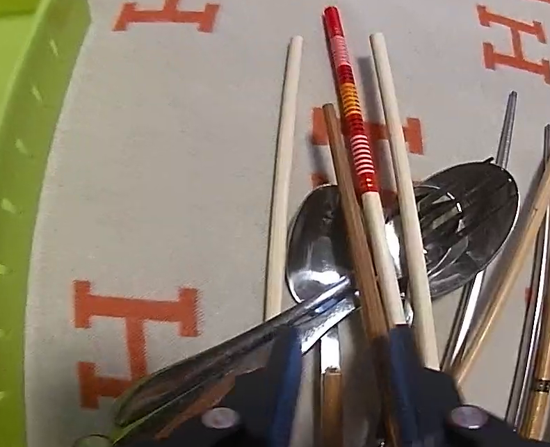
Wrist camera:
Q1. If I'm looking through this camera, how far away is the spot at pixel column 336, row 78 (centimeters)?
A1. 16.8

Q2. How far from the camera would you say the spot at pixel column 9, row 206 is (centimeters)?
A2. 12.2

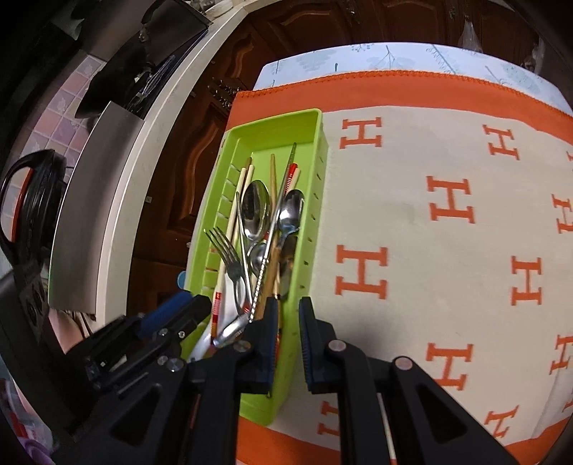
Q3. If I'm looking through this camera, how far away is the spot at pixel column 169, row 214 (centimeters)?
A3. 34.2

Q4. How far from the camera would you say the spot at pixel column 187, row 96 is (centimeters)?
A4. 31.0

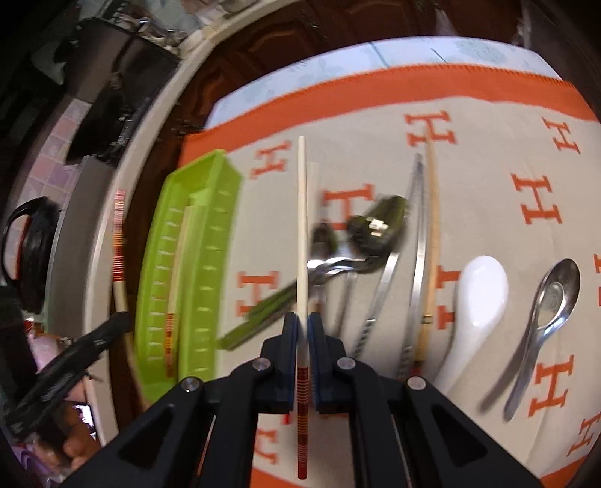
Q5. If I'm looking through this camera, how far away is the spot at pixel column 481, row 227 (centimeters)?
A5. 13.0

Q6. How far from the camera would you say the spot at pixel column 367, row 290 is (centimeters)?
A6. 16.3

